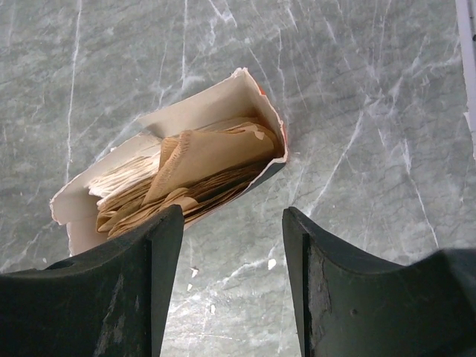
Please estimate the fingertips' distance from the box at (245, 89). (in centimetres)
=> 6.6 centimeters
